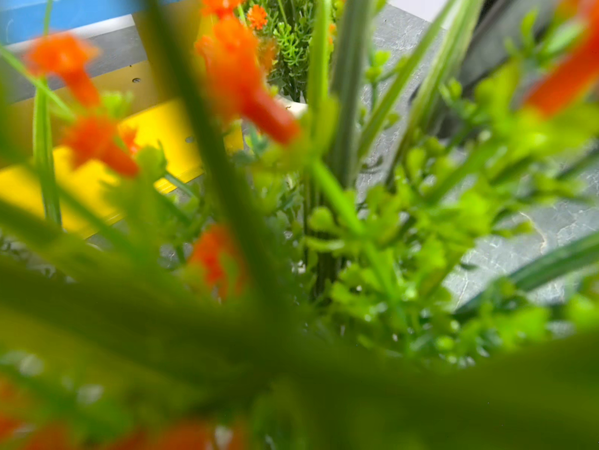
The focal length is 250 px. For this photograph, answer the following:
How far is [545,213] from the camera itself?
0.870 feet

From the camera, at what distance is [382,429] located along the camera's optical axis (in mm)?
56

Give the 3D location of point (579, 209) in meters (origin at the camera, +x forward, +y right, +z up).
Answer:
(0.273, 0.293, 0.016)

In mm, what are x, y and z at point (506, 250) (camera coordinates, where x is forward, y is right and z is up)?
(238, 190, -22)

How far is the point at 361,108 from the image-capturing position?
0.168 feet

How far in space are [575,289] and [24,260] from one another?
10.1 centimetres

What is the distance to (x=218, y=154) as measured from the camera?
4.7cm

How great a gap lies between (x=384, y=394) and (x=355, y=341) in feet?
0.043

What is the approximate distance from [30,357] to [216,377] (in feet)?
0.108

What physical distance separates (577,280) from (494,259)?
0.740 feet

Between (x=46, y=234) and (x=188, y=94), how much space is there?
37mm

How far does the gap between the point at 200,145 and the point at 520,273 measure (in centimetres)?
8.0

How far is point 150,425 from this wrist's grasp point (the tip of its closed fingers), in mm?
60

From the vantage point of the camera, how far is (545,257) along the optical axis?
2.59 inches

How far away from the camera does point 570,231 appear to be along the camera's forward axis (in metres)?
0.256

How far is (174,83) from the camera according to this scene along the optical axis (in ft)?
0.158

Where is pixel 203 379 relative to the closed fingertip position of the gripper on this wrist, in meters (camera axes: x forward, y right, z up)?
(-0.051, -0.014, 0.023)

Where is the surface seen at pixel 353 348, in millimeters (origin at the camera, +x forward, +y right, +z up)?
(47, 10, -21)

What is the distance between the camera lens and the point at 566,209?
0.271 meters

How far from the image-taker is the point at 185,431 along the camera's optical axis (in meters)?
0.061
